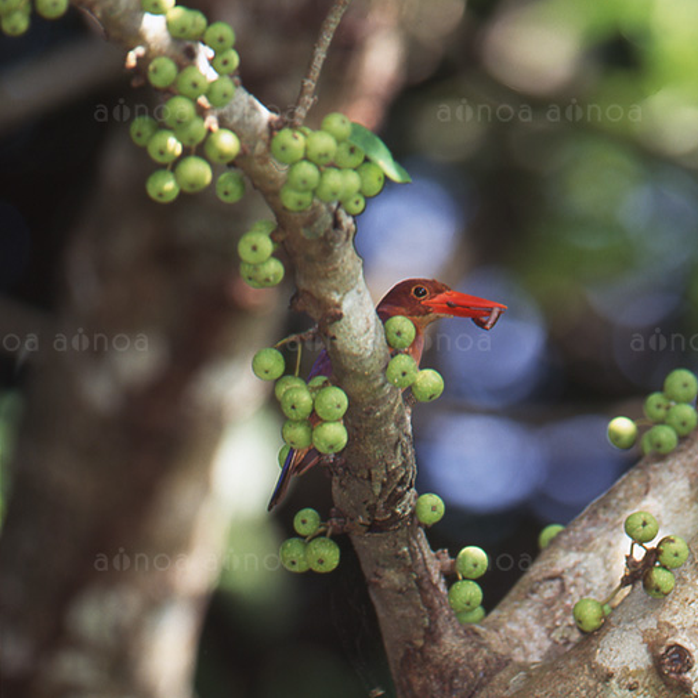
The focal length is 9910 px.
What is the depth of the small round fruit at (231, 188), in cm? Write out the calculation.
Edge pixels: (230, 168), (230, 204)
Physical span ~ 2.3 cm
Span in pixels = 204 - 168 = 36 px
Distance = focal length * physical span / span in pixels = 9910 * 2.3 / 36 = 633.1 cm
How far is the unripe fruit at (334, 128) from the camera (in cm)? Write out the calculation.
Edge pixels: (324, 117), (351, 134)
Physical span ~ 2.1 cm
Span in pixels = sqrt((351 - 324)**2 + (134 - 117)**2) = 32 px
Distance = focal length * physical span / span in pixels = 9910 * 2.1 / 32 = 650.3 cm
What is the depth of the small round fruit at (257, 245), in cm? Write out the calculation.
Edge pixels: (237, 249), (274, 249)
Physical span ~ 2.4 cm
Span in pixels = 274 - 237 = 37 px
Distance = focal length * physical span / span in pixels = 9910 * 2.4 / 37 = 642.8 cm
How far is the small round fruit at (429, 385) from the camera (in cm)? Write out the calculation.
Edge pixels: (427, 368), (427, 402)
Physical span ~ 2.3 cm
Span in pixels = 402 - 368 = 34 px
Distance = focal length * physical span / span in pixels = 9910 * 2.3 / 34 = 670.4 cm
